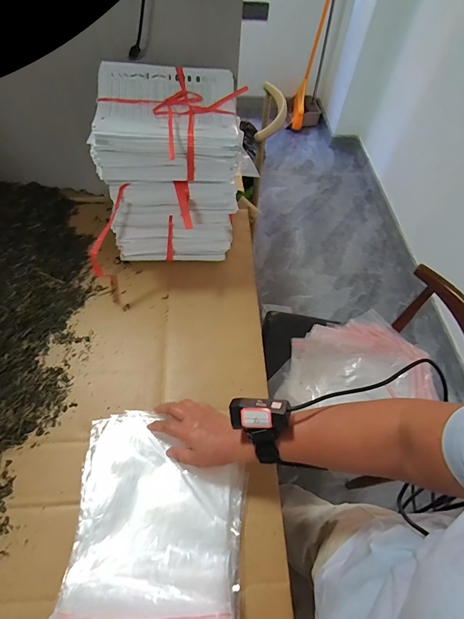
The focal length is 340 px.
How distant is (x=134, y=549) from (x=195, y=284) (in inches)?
17.13

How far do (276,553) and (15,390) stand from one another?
1.494 ft

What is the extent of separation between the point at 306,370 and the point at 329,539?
45.7 centimetres

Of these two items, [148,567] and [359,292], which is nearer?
[148,567]

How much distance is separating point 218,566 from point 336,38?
257.5 centimetres

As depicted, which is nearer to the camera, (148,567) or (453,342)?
(148,567)

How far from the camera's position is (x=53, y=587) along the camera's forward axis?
0.410 meters

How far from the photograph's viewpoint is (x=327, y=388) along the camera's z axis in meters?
0.894

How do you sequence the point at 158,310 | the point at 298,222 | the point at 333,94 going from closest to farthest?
1. the point at 158,310
2. the point at 298,222
3. the point at 333,94

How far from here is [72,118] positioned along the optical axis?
2.171ft

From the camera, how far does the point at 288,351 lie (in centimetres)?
95.8

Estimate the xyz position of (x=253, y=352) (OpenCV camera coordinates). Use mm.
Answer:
(37, 75, 590)

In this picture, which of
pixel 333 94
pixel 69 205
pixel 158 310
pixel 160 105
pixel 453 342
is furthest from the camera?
pixel 333 94

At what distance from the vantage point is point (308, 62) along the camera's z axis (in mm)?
2115

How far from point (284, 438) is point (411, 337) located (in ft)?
4.093

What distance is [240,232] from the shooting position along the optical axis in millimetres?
750

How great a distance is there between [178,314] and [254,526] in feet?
1.184

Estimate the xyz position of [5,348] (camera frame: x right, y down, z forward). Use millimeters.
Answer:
(-375, 65, 556)

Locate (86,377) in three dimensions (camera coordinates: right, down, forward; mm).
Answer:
(-243, 113, 561)

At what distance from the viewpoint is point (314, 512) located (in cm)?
64.4

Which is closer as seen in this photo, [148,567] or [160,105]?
[148,567]

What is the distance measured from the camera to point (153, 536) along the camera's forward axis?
1.403 ft

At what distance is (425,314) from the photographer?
1502mm
